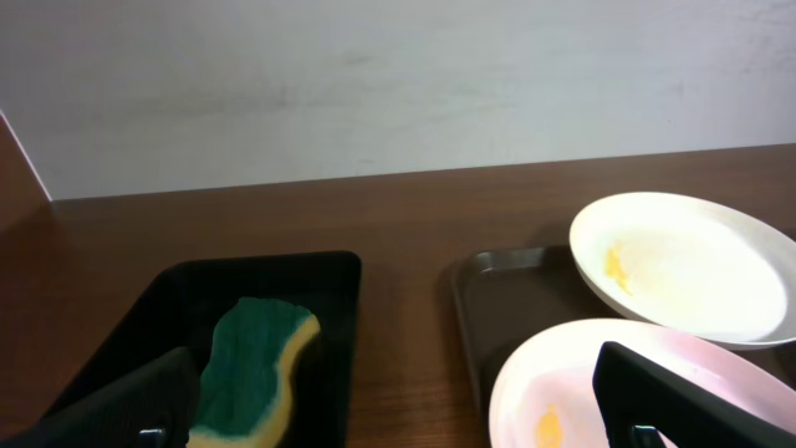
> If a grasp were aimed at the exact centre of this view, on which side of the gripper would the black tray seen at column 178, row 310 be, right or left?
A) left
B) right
A
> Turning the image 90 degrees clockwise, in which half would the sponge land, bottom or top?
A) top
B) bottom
A
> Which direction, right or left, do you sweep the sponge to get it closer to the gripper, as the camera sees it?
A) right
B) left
A
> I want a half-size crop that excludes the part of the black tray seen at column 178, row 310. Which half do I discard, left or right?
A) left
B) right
A
